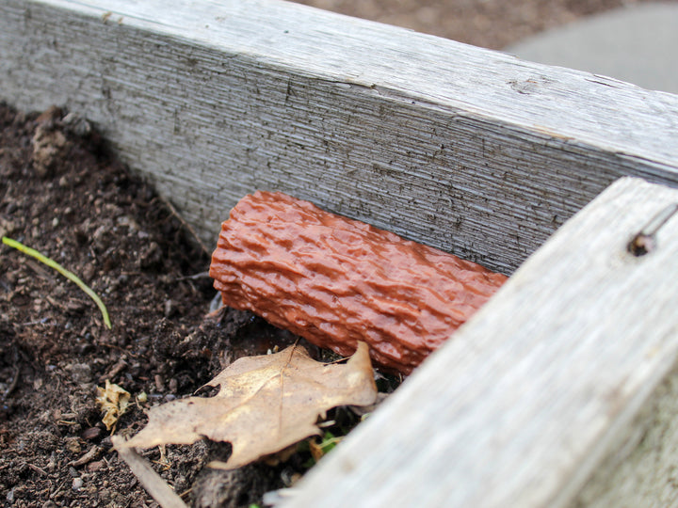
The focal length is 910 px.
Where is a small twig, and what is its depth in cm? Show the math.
Position in the image: (185, 225)
Endpoints: (161, 196), (209, 253)
Size in the image = √((209 − 161)² + (253 − 196)²) = 75 px
Real size ≈ 3.0 cm
Distance from the camera = focal length × real size / size in the image = 910 × 3.0 / 75 = 36.4 cm
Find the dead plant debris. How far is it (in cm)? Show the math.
Position in the image: (263, 404)
Endpoints: (121, 444), (372, 373)
Size in the image = √((372 − 121)² + (444 − 373)²) = 261 px
Real size ≈ 7.6 cm
Distance from the camera = focal length × real size / size in the image = 910 × 7.6 / 261 = 26.5 cm
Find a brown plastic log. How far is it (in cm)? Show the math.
Position in the image: (343, 281)
Endpoints: (218, 245), (470, 315)
Size in the image = √((470 − 218)² + (315 − 245)²) = 262 px
Real size ≈ 8.4 cm
Distance from the camera = focal length × real size / size in the image = 910 × 8.4 / 262 = 29.2 cm
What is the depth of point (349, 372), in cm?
26.9
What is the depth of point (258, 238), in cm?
30.3
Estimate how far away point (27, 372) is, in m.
0.325
